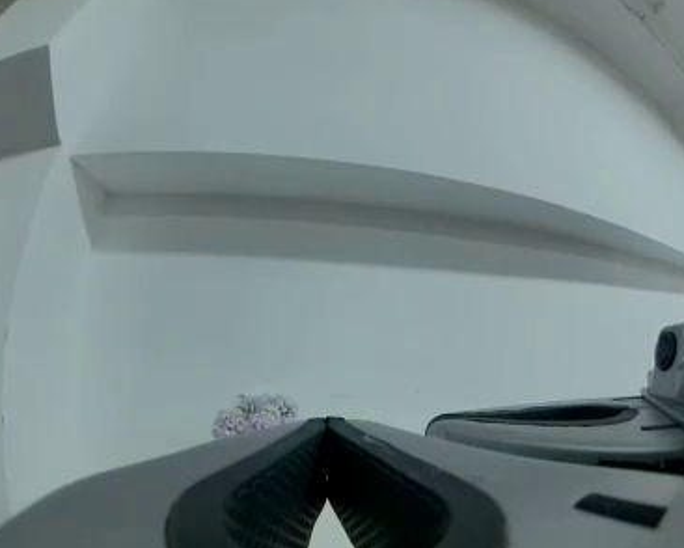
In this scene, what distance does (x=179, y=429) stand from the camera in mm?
444

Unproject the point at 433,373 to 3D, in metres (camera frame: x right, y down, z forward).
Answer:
(0.205, 0.220, 0.594)

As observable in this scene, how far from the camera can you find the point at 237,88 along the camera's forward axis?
1.646 ft

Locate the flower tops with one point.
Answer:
[256, 414]

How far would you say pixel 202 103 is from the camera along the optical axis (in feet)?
1.566

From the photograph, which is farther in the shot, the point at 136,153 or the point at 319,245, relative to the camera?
the point at 319,245

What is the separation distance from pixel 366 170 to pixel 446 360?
447mm

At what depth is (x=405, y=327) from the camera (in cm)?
60.9

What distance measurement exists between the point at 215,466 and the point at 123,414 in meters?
0.574

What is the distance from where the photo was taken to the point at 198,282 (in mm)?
533

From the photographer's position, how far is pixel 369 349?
1.894ft

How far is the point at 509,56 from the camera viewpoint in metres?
0.724

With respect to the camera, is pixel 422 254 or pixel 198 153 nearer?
pixel 198 153

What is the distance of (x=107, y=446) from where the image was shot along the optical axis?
0.393 metres

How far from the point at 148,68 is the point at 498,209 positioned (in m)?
0.906

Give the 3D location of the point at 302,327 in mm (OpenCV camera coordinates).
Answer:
(-79, 108, 558)

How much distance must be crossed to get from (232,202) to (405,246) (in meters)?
0.412
